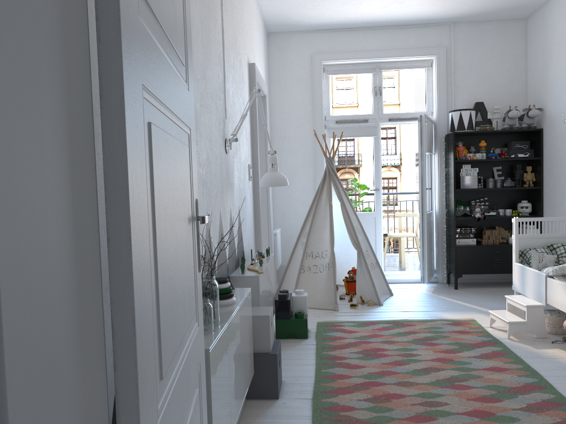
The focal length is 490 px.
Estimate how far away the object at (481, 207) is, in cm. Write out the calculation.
Edges: (470, 206), (488, 206)
Actual span ≈ 20.0 cm
Span in pixels = 488 - 470 = 18 px
Depth = focal length · actual span / span in pixels = 490 · 20.0 / 18 = 544.4 cm
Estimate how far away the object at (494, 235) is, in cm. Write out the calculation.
Edges: (481, 239), (510, 234)
Actual span ≈ 31.7 cm
Span in pixels = √((510 - 481)² + (239 - 234)²) = 29 px
Depth = focal length · actual span / span in pixels = 490 · 31.7 / 29 = 535.6 cm
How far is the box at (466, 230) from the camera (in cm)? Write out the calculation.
Edges: (456, 230), (475, 229)
Actual span ≈ 21.7 cm
Span in pixels = √((475 - 456)² + (230 - 229)²) = 19 px
Depth = focal length · actual span / span in pixels = 490 · 21.7 / 19 = 559.6 cm
